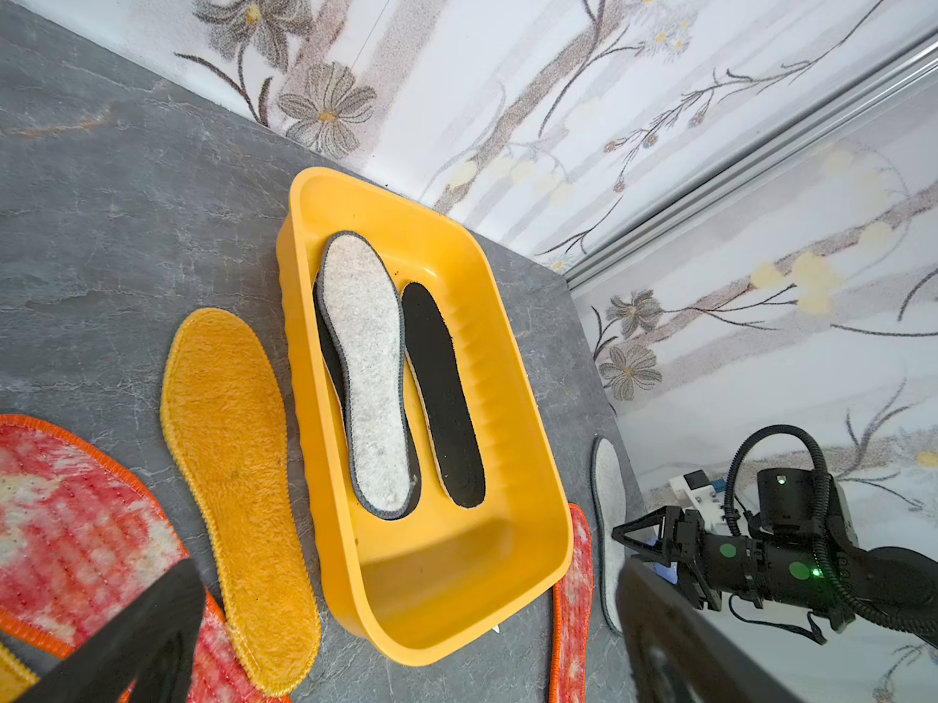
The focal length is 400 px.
If a scanner swept across the photo starting from its left edge, which would it reach first, the red-orange speckled insole at column 50, row 533 or the felt insole at column 221, row 403? the red-orange speckled insole
Which of the felt insole at column 221, row 403 or the red-orange speckled insole at column 50, row 533 would come nearer the other if slid leftward in the camera's view? the felt insole
